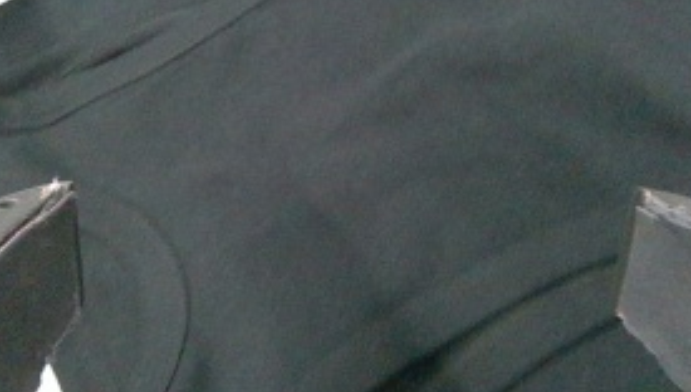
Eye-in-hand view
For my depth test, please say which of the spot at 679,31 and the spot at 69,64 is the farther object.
spot at 69,64
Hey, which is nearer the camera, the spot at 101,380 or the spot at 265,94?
spot at 101,380
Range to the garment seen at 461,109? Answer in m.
0.206
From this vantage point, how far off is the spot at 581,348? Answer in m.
0.165
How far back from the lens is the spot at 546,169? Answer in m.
0.190
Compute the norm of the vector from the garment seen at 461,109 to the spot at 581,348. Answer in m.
0.089
